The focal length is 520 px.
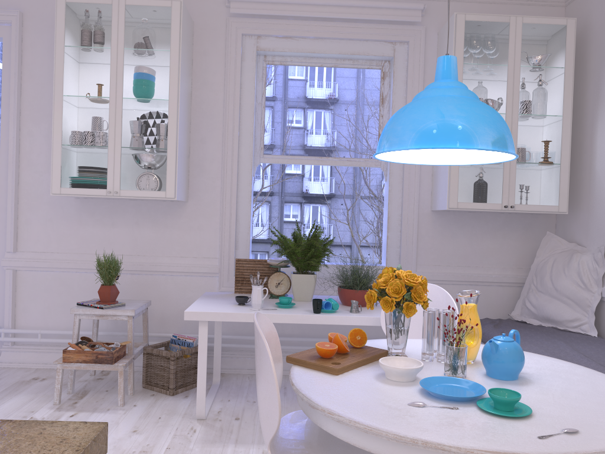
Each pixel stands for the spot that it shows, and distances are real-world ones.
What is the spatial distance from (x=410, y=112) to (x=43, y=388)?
2.88 meters

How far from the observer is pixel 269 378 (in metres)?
1.46

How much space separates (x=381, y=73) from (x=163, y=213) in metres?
1.95

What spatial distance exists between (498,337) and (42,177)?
3.35 m

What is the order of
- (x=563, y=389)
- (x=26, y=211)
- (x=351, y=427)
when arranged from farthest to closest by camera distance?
(x=26, y=211)
(x=563, y=389)
(x=351, y=427)

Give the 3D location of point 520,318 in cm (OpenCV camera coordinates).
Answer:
(153, 64, 367)

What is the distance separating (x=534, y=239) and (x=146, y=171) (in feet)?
9.32

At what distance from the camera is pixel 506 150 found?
6.29ft

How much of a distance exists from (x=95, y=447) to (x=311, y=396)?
35.2 inches

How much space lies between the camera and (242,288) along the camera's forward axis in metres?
3.55

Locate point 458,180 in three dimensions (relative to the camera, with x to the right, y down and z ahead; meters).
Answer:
(1.04, -0.31, 3.49)

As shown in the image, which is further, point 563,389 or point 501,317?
point 501,317

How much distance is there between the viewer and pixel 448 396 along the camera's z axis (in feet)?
4.95

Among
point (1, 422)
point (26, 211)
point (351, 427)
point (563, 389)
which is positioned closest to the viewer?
point (1, 422)

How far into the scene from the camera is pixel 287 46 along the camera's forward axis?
3.87 m

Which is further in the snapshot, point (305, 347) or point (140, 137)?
point (305, 347)

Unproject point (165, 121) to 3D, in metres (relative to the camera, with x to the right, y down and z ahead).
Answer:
(-0.90, -0.69, 3.43)

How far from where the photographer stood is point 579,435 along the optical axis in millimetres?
1312

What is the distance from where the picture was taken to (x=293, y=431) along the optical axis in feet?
5.79

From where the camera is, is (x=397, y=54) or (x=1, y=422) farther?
(x=397, y=54)

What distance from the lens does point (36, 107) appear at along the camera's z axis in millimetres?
3801

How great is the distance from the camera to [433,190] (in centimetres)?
385

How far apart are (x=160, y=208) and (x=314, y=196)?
11.8ft
